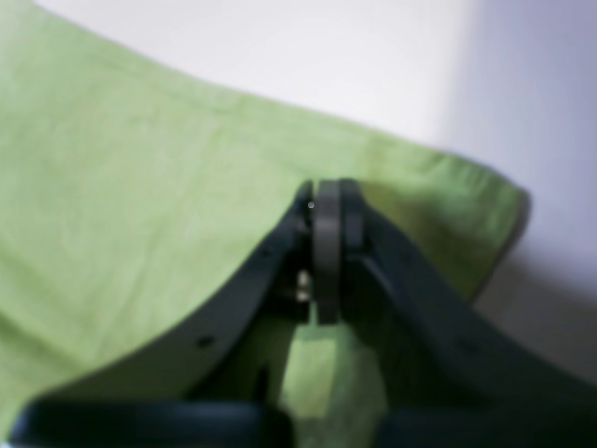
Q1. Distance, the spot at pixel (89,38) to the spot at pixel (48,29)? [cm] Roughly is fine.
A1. 2 centimetres

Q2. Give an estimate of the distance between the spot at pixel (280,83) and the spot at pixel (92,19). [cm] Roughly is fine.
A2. 9 centimetres

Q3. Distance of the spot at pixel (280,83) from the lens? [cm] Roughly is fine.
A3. 12 centimetres

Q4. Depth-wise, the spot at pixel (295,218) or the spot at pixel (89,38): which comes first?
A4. The spot at pixel (295,218)

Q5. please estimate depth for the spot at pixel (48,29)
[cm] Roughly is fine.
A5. 16 centimetres

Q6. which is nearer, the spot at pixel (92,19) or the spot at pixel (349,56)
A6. The spot at pixel (349,56)

